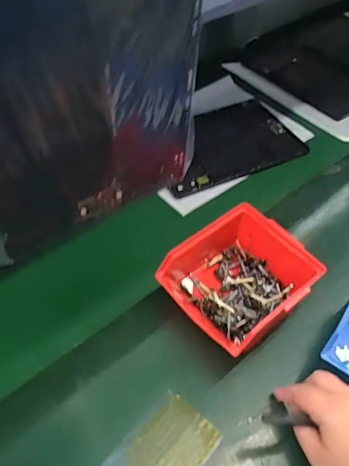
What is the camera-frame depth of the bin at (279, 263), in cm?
46.4
